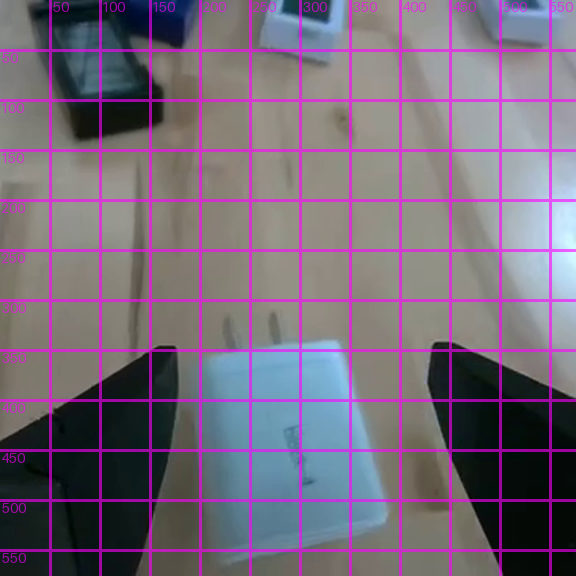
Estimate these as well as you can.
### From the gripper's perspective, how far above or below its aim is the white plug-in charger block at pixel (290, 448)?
Down 0.019 m.

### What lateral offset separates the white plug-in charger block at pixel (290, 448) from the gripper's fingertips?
Left 0.005 m.

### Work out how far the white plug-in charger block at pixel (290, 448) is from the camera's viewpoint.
About 0.116 m.

